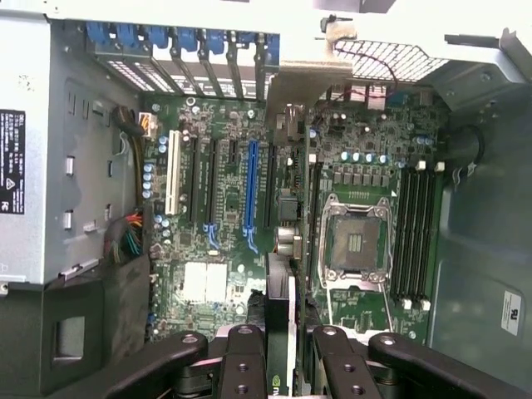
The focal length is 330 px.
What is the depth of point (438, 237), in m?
0.353
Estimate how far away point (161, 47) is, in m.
0.230
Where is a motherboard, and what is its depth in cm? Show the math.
Location: (224, 189)
Opposite edges: (154, 216), (437, 217)
Size in pixels = sqrt((437 - 154)^2 + (217 - 216)^2) = 283 px
Physical size: about 30.3 cm
Distance = focal length * physical size / size in pixels = 330 * 30.3 / 283 = 35.3 cm
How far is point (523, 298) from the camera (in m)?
0.234
